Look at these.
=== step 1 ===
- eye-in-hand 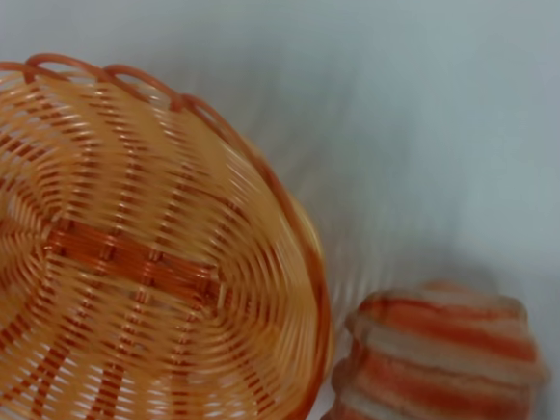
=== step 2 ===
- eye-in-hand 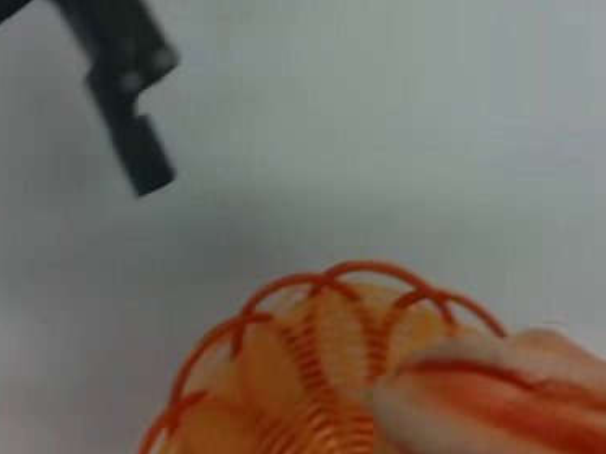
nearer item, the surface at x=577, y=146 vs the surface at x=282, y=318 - The surface at x=282, y=318
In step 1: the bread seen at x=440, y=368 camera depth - 17 cm
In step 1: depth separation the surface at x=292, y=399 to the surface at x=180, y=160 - 4 cm
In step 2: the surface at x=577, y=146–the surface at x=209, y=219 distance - 15 cm
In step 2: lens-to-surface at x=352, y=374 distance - 30 cm
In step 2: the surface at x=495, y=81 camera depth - 39 cm
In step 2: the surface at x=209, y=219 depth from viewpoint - 34 cm
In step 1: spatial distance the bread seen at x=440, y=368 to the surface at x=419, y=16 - 12 cm
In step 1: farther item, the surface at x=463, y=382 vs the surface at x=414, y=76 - The surface at x=414, y=76
